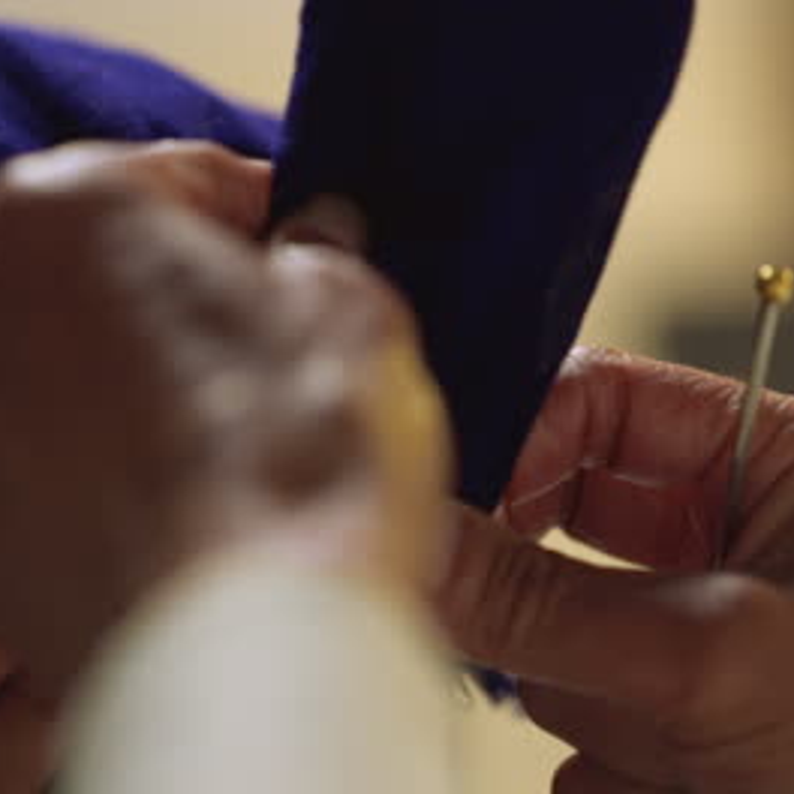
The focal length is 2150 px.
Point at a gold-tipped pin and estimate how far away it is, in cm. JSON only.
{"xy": [753, 392], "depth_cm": 39.5}
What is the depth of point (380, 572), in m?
0.27
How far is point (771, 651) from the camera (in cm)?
37.5
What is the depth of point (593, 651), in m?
0.37
